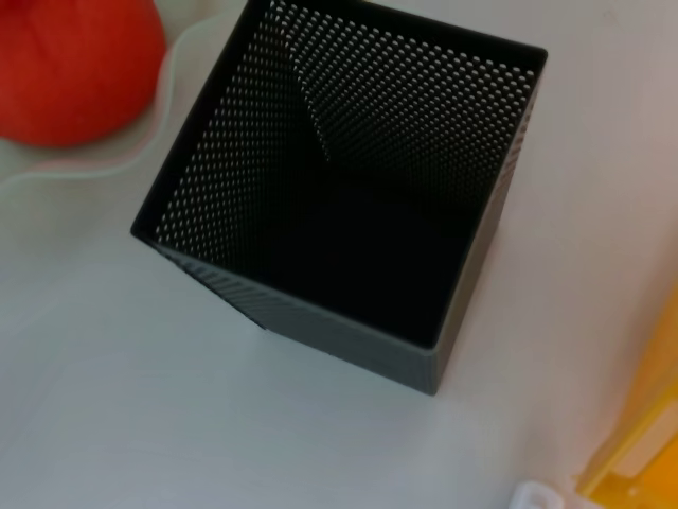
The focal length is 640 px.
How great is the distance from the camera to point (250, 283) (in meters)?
0.14

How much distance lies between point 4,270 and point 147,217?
155mm

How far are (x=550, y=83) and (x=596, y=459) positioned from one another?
6.30 inches

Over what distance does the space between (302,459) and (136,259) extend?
0.10 m

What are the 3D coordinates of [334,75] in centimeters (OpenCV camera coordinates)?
(-0.3, -5.3, 18.7)

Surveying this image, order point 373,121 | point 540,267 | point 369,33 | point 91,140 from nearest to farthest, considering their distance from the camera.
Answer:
1. point 369,33
2. point 373,121
3. point 540,267
4. point 91,140

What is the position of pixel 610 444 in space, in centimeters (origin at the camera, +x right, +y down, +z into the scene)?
(6.2, 4.4, 15.1)

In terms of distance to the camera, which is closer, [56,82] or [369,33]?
[369,33]

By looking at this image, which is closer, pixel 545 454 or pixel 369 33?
pixel 369 33

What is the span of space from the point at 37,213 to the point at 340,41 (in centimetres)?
16.9

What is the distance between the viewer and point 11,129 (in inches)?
9.86

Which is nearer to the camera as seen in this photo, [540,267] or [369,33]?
[369,33]

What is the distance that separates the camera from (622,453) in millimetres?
146

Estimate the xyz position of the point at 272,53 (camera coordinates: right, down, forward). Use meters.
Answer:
(-0.020, -0.055, 0.175)

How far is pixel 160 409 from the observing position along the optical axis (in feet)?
0.79

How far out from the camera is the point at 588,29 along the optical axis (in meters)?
0.27

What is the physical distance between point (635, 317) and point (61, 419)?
0.21 m

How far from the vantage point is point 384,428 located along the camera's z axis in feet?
0.74

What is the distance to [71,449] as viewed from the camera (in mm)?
239

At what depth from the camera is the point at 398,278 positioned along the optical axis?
24.2 centimetres

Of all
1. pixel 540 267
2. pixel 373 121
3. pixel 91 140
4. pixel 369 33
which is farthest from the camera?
pixel 91 140

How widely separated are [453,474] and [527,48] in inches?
5.62

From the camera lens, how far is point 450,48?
6.03 inches
